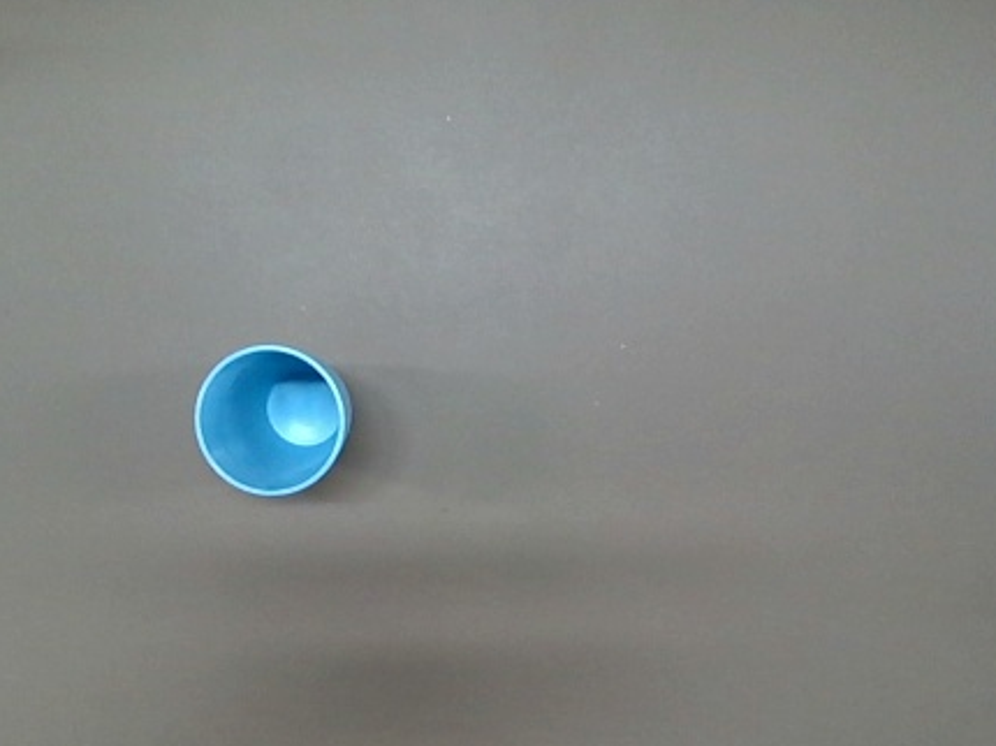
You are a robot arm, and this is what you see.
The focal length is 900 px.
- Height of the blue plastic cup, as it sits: 5.1 centimetres
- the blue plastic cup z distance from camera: 57.2 centimetres
